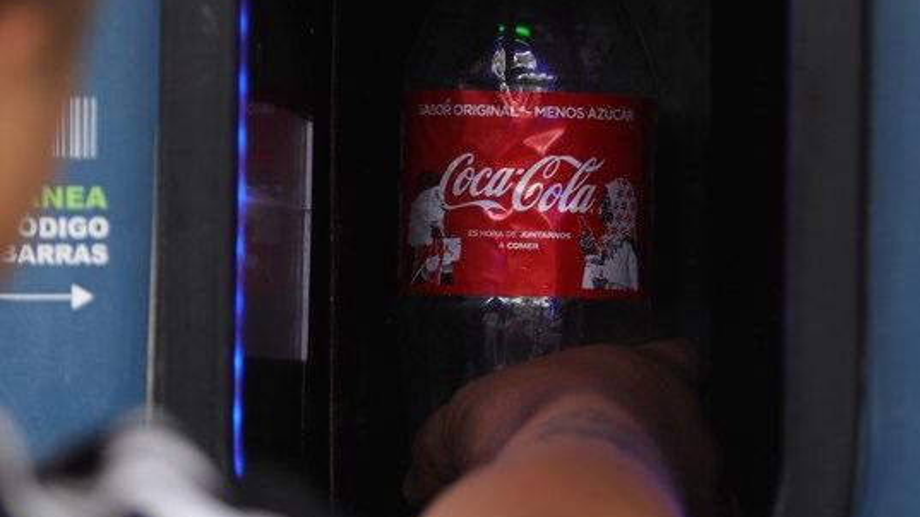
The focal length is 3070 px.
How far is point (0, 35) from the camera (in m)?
0.808
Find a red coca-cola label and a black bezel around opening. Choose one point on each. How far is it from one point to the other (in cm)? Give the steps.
Red coca-cola label: pixel (525, 194), depth ≈ 122.8 cm
Black bezel around opening: pixel (811, 76), depth ≈ 111.0 cm
Gap in the image plane ≈ 11.4 cm
Depth gap = 122.8 − 111.0 = 11.8 cm
Total distance = √(gap in the image plane² + depth gap²) = √(11.4² + 11.8²) = 16.4 cm
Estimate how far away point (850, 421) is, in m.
1.110
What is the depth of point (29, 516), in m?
0.827
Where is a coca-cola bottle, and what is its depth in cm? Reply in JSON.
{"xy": [523, 151], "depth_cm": 123.0}
